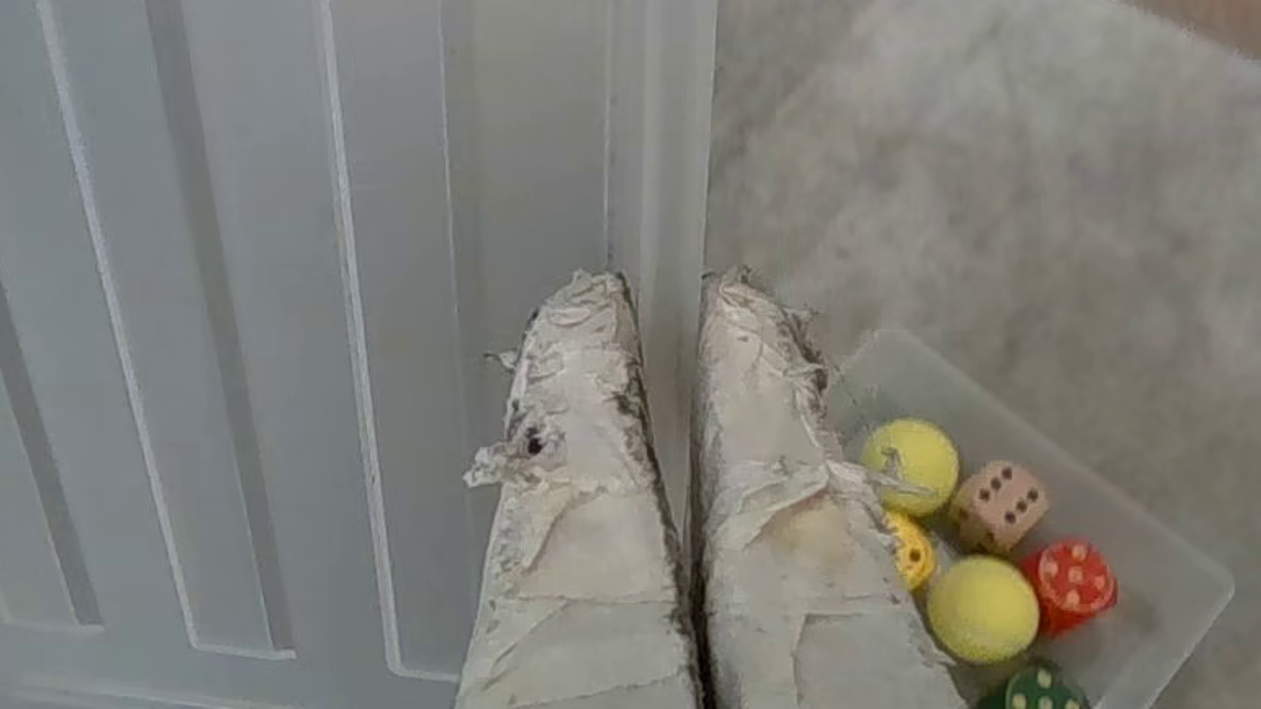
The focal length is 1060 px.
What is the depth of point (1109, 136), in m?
0.842
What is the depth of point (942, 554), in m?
0.685
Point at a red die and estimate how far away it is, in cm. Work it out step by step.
Position in the image: (1065, 570)
Edges: (1047, 548), (1085, 619)
Apparent size = sqrt((1085 - 1047)^2 + (619 - 548)^2) = 81 px
Real size: about 4.6 cm
Depth = focal length * real size / apparent size = 1060 * 4.6 / 81 = 60.2 cm
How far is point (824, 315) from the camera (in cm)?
78.8
